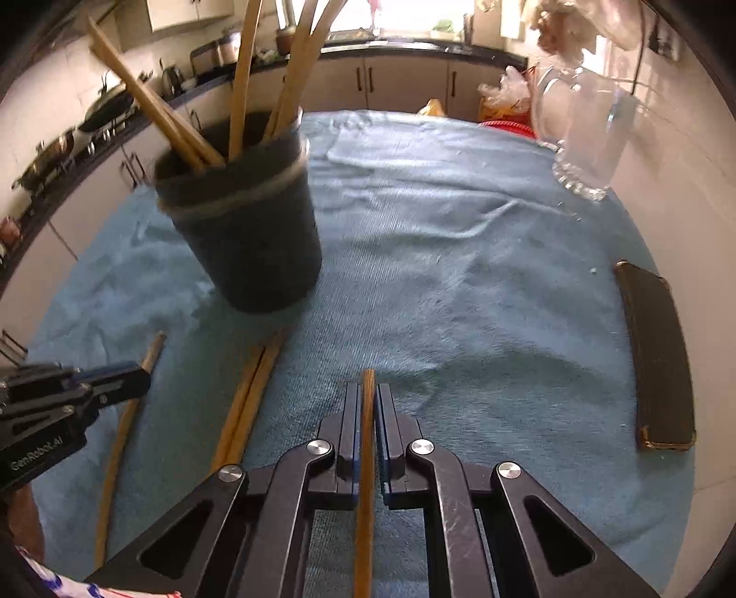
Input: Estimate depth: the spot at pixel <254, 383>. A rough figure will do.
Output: 14cm
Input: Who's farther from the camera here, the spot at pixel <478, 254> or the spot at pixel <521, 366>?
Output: The spot at pixel <478, 254>
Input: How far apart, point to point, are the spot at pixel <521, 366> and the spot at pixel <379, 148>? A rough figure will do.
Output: 27cm
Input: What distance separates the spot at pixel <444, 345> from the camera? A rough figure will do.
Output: 15cm
